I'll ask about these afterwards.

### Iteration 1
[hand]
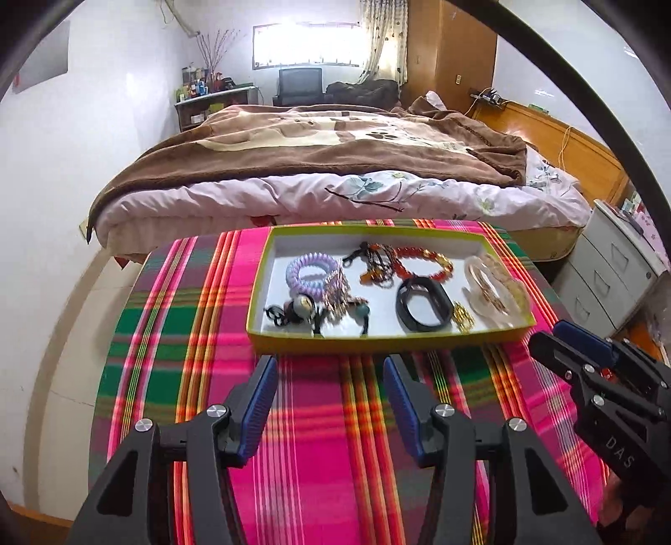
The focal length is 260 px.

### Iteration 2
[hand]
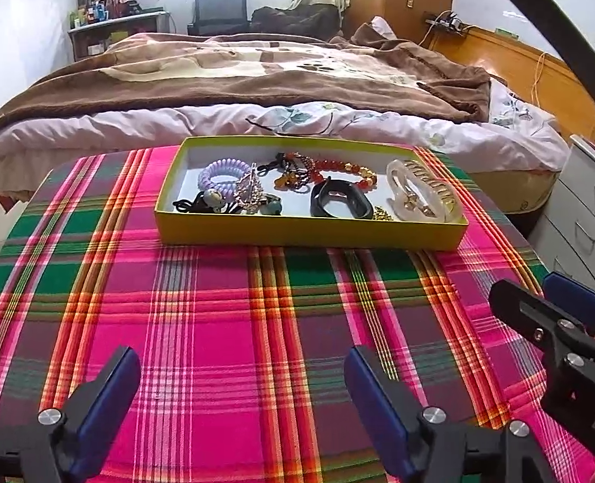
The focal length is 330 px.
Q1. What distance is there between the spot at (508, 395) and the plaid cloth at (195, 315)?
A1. 239 millimeters.

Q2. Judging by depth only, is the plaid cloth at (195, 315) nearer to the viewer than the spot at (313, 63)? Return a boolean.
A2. True

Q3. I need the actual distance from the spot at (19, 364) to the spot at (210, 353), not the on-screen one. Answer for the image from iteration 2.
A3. 141 millimeters.

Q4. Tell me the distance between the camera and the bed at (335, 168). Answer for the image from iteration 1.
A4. 620 millimeters.

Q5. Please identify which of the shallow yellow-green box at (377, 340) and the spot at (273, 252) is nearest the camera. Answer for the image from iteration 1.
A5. The shallow yellow-green box at (377, 340).

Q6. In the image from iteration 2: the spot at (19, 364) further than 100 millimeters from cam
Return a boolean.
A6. True

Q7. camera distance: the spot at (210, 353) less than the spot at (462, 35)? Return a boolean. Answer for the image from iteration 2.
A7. True

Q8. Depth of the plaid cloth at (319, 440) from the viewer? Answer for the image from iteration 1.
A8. 169 millimeters.

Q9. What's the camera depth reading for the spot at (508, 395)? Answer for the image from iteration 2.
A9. 184 millimeters.

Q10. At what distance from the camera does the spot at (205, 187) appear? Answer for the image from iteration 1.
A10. 537 millimeters.

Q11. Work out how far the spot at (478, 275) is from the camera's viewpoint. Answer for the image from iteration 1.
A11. 250 millimeters.

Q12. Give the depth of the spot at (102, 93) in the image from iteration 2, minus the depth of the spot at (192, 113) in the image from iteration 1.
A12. -1085 millimeters.

